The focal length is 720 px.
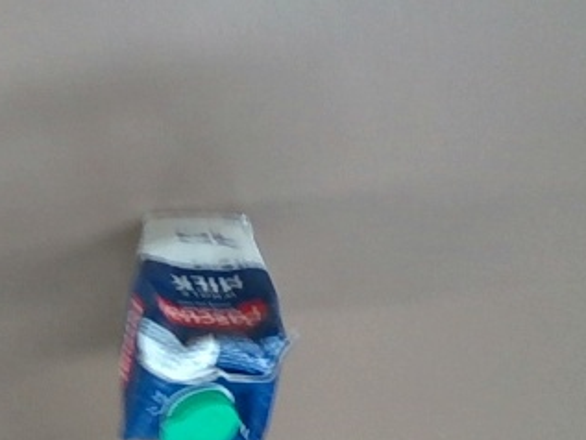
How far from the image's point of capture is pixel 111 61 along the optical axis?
0.46 meters

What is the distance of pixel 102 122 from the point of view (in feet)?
1.53

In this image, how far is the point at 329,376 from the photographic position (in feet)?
1.78

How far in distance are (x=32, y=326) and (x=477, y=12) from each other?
1.225 ft

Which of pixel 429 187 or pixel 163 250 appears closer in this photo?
pixel 163 250

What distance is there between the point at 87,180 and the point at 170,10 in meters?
0.13

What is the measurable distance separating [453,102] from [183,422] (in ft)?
0.97

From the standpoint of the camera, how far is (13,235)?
0.48 m

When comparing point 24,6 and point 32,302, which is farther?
point 32,302

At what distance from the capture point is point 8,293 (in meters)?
0.49

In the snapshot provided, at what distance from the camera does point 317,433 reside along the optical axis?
55.5 cm

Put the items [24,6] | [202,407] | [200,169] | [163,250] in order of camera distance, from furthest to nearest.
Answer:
1. [200,169]
2. [24,6]
3. [163,250]
4. [202,407]

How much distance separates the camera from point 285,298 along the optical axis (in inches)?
20.47

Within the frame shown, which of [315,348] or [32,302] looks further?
[315,348]

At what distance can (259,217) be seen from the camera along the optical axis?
50.1 centimetres

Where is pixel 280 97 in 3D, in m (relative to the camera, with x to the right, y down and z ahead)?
(-0.010, -0.082, 0.480)

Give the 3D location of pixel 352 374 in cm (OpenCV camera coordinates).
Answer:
(4.2, 11.5, 54.5)

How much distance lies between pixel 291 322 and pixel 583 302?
0.21m

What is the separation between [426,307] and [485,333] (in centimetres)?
5.0

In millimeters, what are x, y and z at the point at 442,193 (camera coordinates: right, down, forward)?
(102, -19, 515)

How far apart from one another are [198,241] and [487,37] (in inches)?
9.25

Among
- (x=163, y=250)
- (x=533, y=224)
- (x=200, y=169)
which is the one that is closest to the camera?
(x=163, y=250)

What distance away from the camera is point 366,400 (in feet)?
1.81
